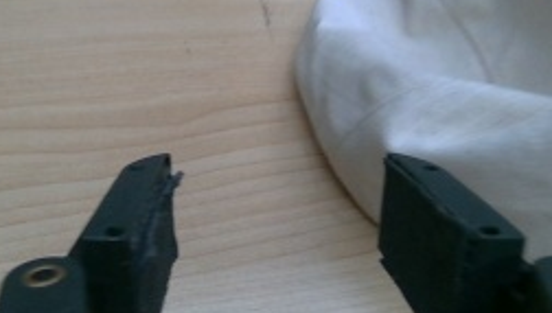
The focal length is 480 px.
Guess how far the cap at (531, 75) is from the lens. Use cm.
The range from the camera to the cap at (531, 75) is 19.7 centimetres.
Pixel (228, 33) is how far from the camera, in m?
Pixel (228, 33) is at a depth of 0.236 metres.
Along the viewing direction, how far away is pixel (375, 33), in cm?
From where the picture was taken, pixel (375, 33) is about 20.3 centimetres away.
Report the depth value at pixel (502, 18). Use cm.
Pixel (502, 18) appears at a camera distance of 20.5 centimetres.
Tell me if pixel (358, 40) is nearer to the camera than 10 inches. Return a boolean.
True
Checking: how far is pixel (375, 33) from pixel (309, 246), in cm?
Measured point to point, pixel (375, 33) and pixel (309, 246) are 9.3 centimetres apart.
